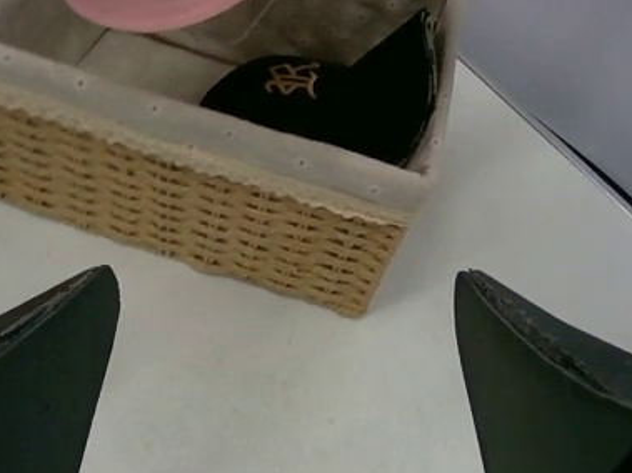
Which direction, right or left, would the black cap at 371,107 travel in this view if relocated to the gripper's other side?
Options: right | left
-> left
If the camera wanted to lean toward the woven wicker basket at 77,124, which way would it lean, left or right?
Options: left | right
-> left
